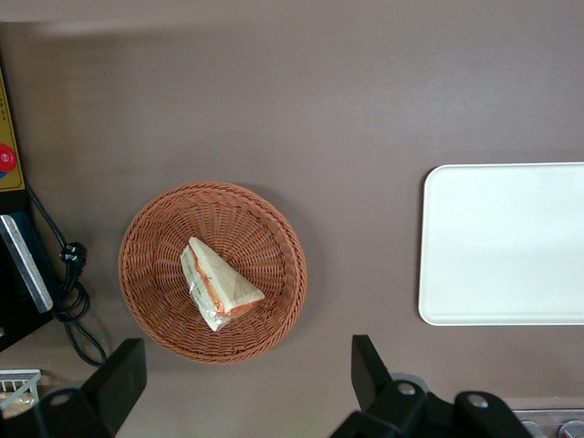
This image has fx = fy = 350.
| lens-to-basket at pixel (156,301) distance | 58.4 centimeters. |
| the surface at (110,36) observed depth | 53.3 centimeters. |
